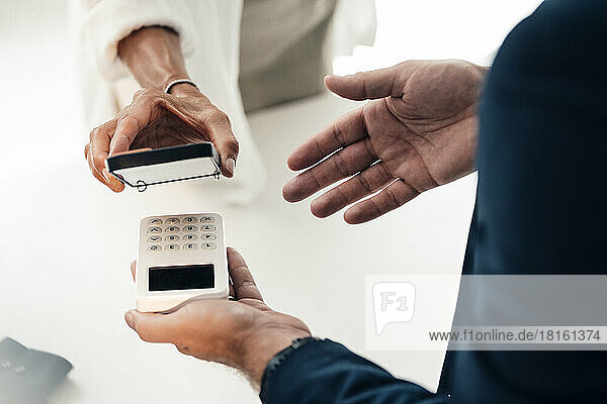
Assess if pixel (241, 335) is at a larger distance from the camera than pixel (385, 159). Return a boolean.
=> False
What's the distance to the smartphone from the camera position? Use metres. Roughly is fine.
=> Its depth is about 0.87 meters.
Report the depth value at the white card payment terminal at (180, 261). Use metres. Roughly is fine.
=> It's roughly 0.89 meters from the lens.
